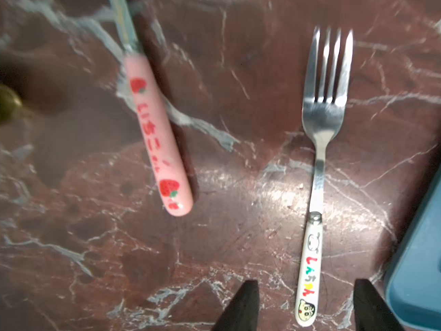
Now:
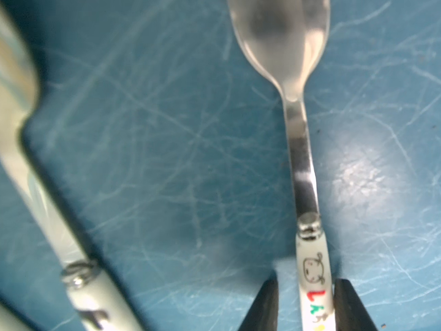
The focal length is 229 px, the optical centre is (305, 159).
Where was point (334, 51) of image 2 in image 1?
out of view
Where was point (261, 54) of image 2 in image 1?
out of view
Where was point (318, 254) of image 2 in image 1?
moved
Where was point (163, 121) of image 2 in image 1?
out of view
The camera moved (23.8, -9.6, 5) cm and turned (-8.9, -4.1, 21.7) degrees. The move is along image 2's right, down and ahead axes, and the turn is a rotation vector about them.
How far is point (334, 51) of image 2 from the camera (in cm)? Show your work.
In image 1: out of view, so can't triangulate
Depth ≈ 6.2 cm
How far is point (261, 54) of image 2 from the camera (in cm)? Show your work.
In image 1: out of view, so can't triangulate
Depth ≈ 5.8 cm
